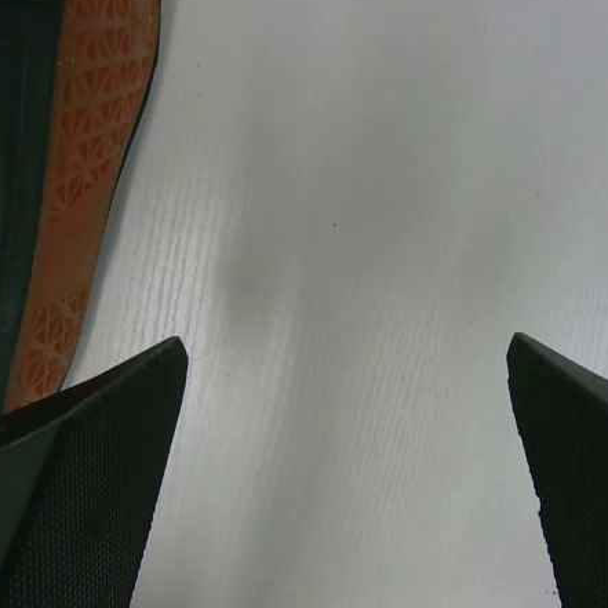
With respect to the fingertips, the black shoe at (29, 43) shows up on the left side of the frame.
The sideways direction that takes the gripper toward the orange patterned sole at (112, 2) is left.
